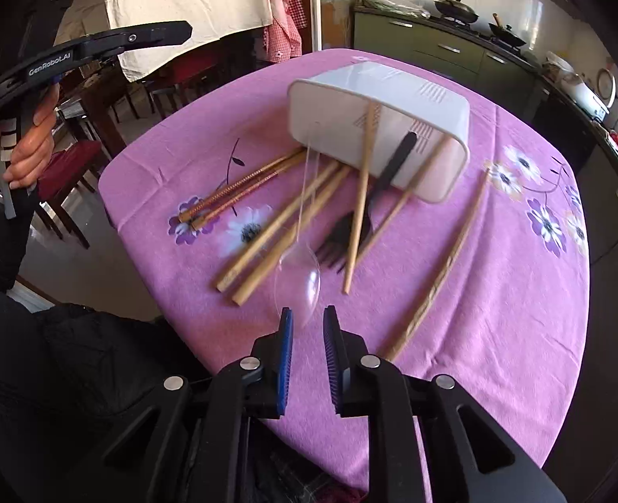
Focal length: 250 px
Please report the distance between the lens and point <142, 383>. around 16.2 cm
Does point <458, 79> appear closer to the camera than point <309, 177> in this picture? no
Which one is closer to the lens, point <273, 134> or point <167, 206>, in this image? point <167, 206>
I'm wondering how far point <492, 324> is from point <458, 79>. around 178.1 cm
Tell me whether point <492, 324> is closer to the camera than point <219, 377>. no
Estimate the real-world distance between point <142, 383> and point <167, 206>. around 16.5 cm
